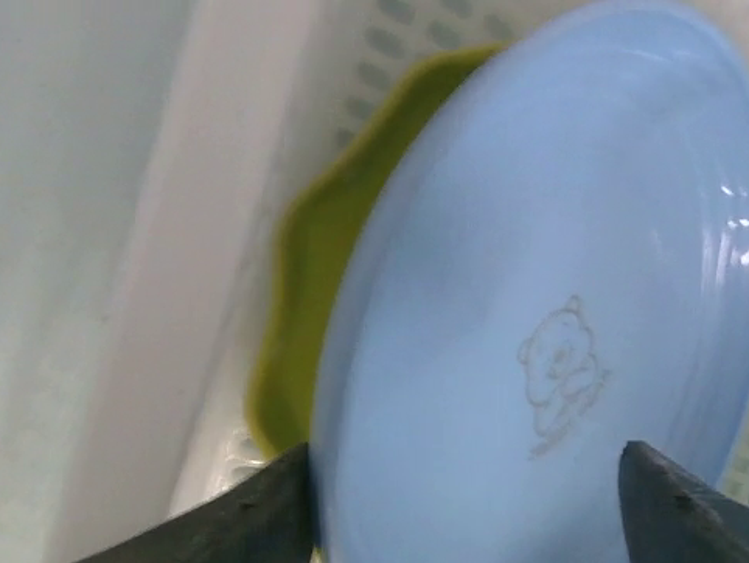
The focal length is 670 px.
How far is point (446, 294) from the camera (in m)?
0.146
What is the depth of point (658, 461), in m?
0.128
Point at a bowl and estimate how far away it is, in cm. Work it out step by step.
Pixel: (302, 311)
Opposite edges: (248, 425), (431, 57)
Apparent size = sqrt((431 - 248)**2 + (425 - 57)**2) = 411 px
Actual size ~ 10.9 cm
Depth = focal length * actual size / apparent size = 670 * 10.9 / 411 = 17.8 cm
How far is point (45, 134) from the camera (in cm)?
15.5
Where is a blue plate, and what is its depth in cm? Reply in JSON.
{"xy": [543, 389], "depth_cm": 18.4}
